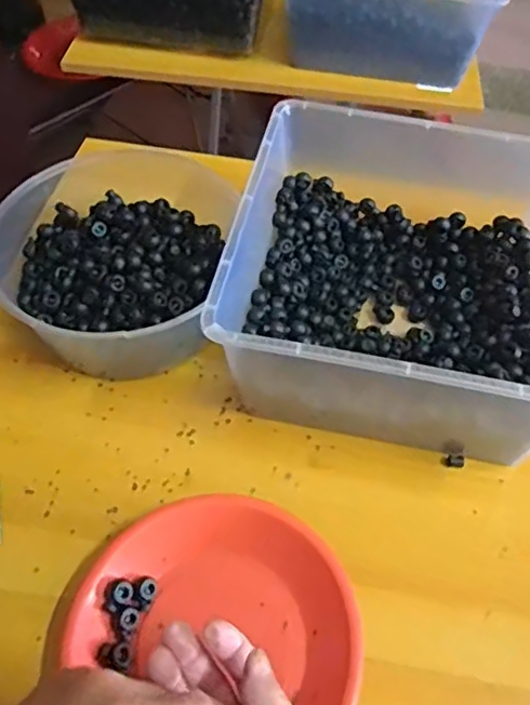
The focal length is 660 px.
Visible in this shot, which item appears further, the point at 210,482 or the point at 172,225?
the point at 172,225

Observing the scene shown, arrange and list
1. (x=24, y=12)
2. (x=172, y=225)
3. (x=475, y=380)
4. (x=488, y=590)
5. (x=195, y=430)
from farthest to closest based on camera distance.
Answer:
1. (x=24, y=12)
2. (x=172, y=225)
3. (x=195, y=430)
4. (x=488, y=590)
5. (x=475, y=380)

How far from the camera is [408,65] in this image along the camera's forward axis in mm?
845

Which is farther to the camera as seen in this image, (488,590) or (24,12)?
(24,12)

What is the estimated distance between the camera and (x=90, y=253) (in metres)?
0.608

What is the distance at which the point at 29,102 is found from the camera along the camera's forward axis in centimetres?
100.1

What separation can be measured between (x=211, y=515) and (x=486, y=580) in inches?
8.55

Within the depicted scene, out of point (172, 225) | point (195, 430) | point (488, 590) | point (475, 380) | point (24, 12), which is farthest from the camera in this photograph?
point (24, 12)

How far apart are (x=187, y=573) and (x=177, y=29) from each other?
720 mm

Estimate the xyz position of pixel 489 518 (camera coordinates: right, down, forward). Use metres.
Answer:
(0.183, 0.133, 0.541)

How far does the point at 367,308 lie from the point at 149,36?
0.540 metres

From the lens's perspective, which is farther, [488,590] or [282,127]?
[282,127]

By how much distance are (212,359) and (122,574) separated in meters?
0.205

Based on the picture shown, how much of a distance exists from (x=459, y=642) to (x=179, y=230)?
42.7 cm

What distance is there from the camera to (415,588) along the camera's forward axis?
517 millimetres

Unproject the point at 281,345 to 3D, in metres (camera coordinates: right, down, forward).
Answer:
(0.012, -0.006, 0.459)

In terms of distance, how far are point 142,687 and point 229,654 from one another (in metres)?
0.061

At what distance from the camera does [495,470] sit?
561 millimetres

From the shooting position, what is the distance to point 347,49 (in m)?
0.851

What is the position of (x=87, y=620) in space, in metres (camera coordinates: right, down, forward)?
(-0.121, 0.181, 0.474)

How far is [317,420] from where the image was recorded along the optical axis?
0.585 meters

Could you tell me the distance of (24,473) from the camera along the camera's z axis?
0.557m

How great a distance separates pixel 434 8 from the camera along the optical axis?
2.640 feet
